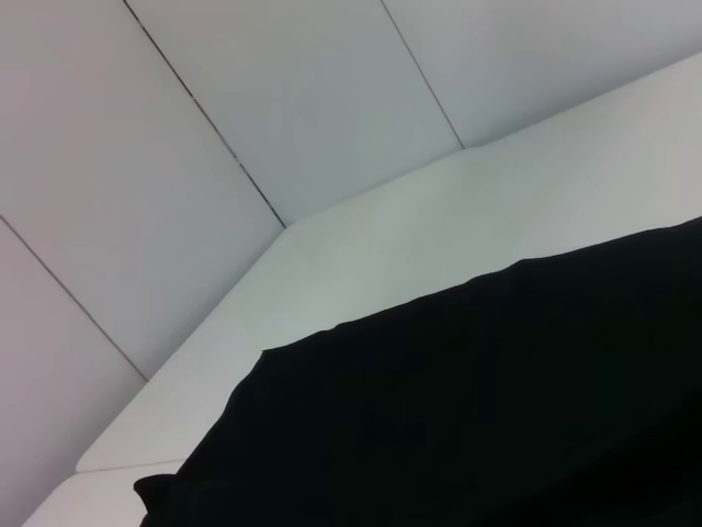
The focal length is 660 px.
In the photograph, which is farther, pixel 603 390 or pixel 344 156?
pixel 344 156

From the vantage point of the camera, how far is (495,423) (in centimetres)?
45.0

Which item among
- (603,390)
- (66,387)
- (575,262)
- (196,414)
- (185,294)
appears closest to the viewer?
(603,390)

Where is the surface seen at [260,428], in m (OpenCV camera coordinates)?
(-0.091, 0.154, 0.626)

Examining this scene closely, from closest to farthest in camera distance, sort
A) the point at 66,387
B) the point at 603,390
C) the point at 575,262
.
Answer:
the point at 603,390
the point at 575,262
the point at 66,387

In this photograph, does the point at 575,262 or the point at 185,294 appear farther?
the point at 185,294

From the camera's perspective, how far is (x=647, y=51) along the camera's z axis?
2.808 feet

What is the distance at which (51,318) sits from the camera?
92.6 cm

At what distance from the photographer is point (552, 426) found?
16.42 inches

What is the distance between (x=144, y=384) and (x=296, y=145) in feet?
1.53

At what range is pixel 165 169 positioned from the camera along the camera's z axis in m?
1.10

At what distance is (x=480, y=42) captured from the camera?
0.93m

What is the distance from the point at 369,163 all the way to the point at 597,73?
0.38 meters

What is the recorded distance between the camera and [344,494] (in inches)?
18.47

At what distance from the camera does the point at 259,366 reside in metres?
0.77

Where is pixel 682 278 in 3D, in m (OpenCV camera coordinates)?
(0.226, 0.009, 0.467)

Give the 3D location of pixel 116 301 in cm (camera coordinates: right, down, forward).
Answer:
(-36.0, 5.4, 99.9)

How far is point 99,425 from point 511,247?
64.1 cm

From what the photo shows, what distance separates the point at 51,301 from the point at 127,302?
113 millimetres

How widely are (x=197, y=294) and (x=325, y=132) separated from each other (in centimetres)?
34.4

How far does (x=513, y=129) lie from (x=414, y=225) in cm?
23.5

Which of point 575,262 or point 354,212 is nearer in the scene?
point 575,262

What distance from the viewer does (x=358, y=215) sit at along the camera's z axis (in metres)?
1.07
